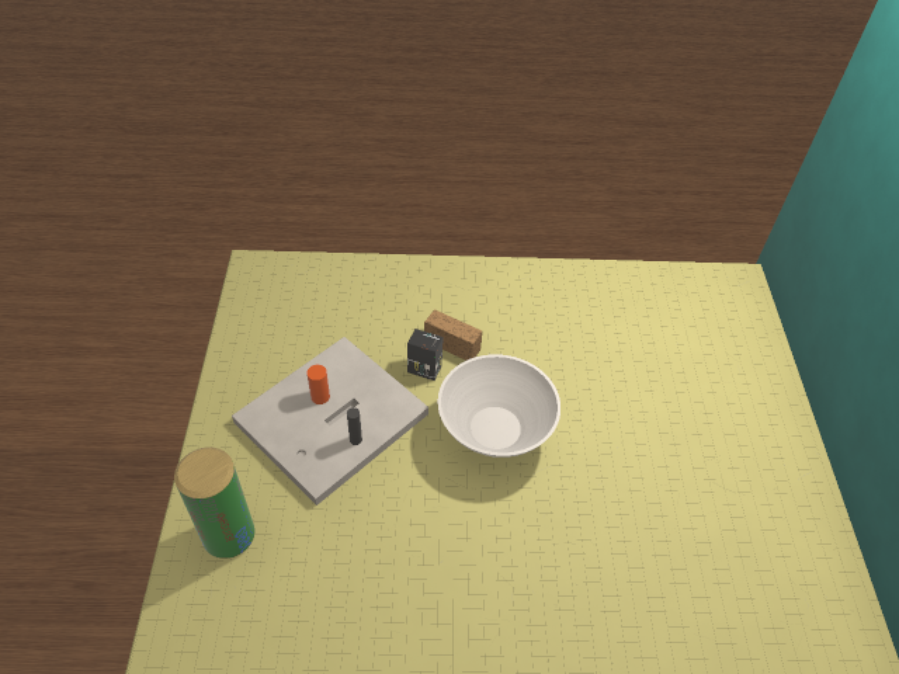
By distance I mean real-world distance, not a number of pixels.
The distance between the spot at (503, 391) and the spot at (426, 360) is 3.8in.
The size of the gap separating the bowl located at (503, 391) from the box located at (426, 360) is 1.3in.
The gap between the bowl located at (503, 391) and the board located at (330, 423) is 1.3in.
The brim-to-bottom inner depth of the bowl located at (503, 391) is 2.0in.
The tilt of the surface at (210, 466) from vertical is 90 deg.
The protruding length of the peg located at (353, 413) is 2.1in.
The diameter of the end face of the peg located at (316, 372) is 0.9in.
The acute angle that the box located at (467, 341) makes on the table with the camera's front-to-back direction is 63 deg.
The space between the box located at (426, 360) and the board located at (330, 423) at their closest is 1.0in.
